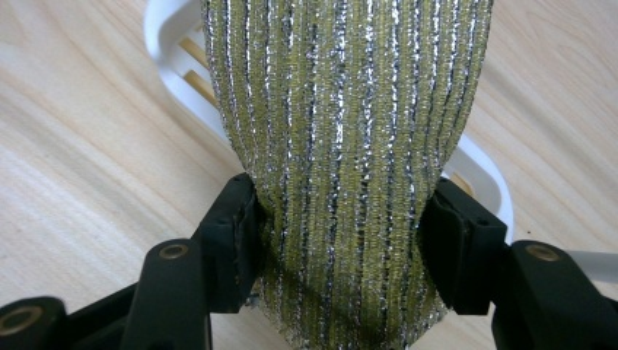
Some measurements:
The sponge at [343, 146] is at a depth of 73mm.
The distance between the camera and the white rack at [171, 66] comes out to 120mm.
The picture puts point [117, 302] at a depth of 62mm.
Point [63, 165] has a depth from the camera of 124mm.
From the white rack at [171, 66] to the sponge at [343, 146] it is 84mm.
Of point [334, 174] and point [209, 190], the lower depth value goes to point [334, 174].
